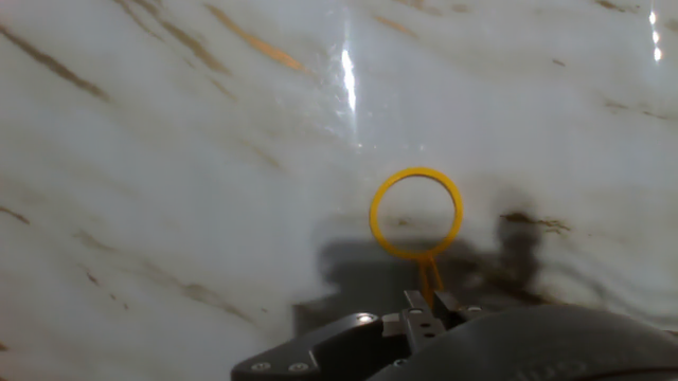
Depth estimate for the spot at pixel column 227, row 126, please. It's 302mm away.
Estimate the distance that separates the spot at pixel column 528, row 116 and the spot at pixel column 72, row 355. 330mm or so.
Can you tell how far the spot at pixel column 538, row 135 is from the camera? Somewhere near 306mm.
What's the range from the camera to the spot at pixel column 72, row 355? I'd say 310mm.
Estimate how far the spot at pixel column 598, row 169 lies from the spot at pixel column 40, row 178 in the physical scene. Approximately 353mm.
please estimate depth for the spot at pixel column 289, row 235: I'd say 307mm.
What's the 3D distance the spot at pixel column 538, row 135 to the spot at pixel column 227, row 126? Just about 197mm.
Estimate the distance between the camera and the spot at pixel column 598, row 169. 308mm from the camera.
